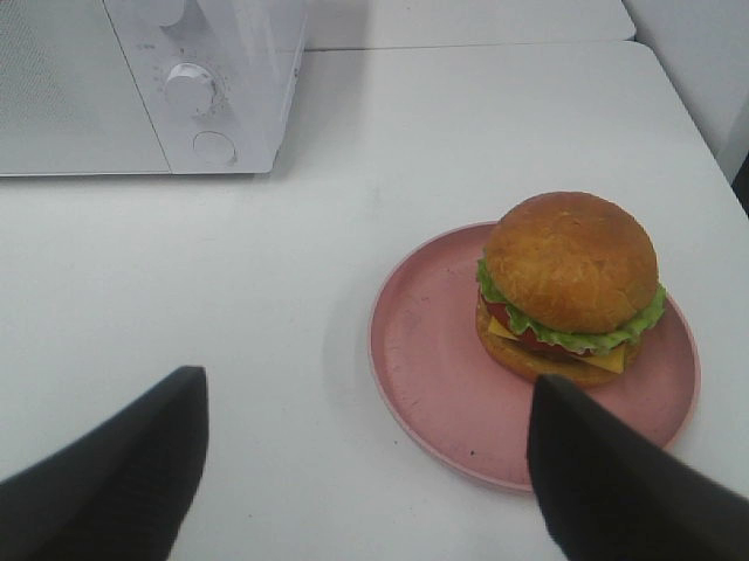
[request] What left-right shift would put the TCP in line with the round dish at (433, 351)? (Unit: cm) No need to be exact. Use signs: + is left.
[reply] -5
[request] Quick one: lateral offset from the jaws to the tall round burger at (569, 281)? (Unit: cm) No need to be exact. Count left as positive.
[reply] -11
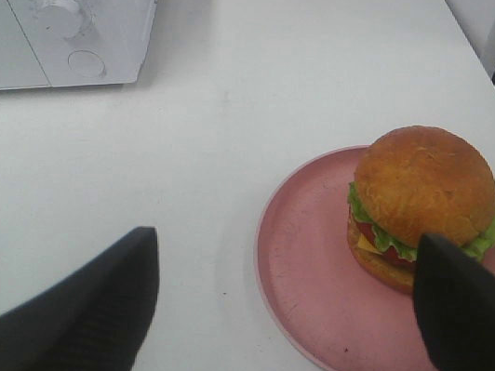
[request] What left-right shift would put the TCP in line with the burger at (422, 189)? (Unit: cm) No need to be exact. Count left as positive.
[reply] -9
